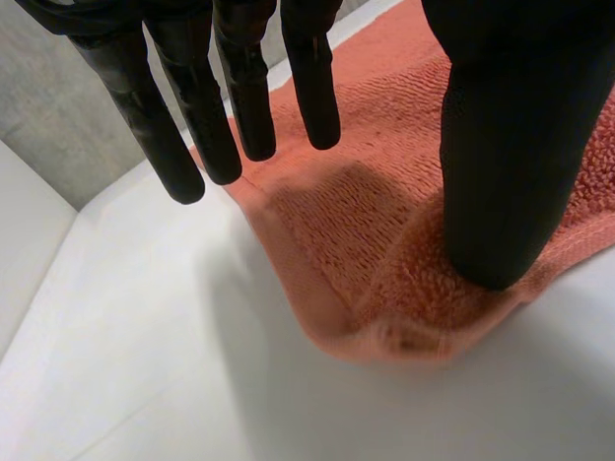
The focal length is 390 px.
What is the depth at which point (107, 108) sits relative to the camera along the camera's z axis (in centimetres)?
58.0

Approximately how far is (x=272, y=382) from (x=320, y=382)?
0.71 inches

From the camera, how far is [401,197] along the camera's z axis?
0.158 m

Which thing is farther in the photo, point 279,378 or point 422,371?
point 279,378

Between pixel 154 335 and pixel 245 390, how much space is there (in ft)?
0.257

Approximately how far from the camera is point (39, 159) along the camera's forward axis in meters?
0.574

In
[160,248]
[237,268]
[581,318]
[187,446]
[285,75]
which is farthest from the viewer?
[285,75]

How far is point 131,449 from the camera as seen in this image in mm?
134

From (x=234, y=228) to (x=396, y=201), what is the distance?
0.352ft

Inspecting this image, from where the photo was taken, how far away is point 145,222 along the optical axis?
338 mm

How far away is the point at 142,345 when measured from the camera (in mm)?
183

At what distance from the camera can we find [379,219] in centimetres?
15.4

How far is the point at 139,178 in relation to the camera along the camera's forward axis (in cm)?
51.5

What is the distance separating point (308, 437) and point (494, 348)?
0.053 m

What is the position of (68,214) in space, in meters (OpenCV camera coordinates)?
(-0.351, -0.024, 0.565)

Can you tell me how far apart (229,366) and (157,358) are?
0.048m

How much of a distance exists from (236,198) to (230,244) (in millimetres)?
46

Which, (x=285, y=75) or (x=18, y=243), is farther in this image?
(x=285, y=75)

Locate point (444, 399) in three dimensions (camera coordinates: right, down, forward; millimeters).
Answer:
(33, 41, 92)

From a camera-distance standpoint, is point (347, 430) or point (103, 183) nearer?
point (347, 430)

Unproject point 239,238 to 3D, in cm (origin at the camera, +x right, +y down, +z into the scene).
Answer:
(-3.8, 0.5, 21.3)

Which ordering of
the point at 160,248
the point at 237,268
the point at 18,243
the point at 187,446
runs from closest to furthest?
1. the point at 187,446
2. the point at 237,268
3. the point at 160,248
4. the point at 18,243

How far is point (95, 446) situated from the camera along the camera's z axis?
0.480 feet
